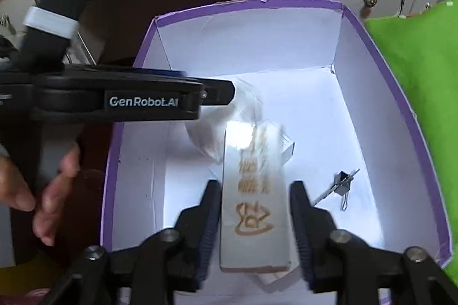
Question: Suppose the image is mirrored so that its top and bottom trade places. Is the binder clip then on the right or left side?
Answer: right

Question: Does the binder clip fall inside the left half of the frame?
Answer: no

